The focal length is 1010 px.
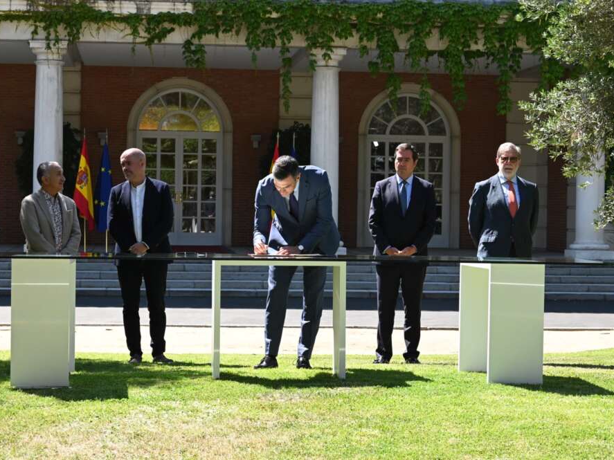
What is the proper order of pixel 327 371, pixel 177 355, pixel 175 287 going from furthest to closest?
pixel 175 287
pixel 177 355
pixel 327 371

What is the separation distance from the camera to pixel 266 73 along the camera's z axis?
2230cm

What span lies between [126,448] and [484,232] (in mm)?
4077

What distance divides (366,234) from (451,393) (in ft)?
54.0

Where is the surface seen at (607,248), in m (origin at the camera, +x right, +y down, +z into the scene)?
(5.64, 0.35, 19.06)

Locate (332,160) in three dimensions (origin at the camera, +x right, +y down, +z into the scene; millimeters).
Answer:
(457, -1236, 18084)

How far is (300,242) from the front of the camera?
7.29m

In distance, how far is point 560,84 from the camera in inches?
332

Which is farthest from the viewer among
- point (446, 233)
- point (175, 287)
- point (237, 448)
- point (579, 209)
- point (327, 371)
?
point (446, 233)

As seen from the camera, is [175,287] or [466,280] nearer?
[466,280]

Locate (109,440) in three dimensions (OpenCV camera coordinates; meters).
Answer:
(-0.96, 1.03, 4.93)

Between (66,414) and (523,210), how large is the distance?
13.4 ft

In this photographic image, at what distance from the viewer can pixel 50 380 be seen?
619cm

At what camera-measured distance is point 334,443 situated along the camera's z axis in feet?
16.2

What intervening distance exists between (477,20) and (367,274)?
15.6 ft

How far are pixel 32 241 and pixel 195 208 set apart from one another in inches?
567

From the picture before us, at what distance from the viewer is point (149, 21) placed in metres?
17.4

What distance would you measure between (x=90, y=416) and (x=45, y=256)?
1341 millimetres

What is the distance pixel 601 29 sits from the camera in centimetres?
817

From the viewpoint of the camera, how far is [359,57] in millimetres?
18667

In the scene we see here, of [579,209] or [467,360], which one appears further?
[579,209]

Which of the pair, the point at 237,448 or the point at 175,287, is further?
the point at 175,287

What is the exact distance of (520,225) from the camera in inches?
313
